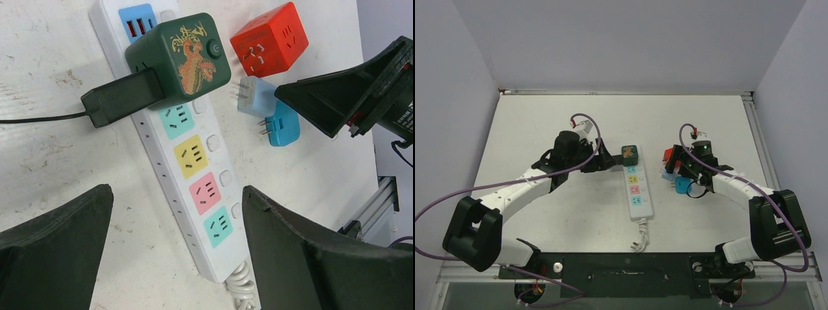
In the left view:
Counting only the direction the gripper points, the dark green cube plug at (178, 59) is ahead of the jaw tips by 9 centimetres.
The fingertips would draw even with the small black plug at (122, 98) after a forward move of 7 centimetres.
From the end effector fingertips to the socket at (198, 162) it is 13 centimetres.
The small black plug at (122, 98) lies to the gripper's left.
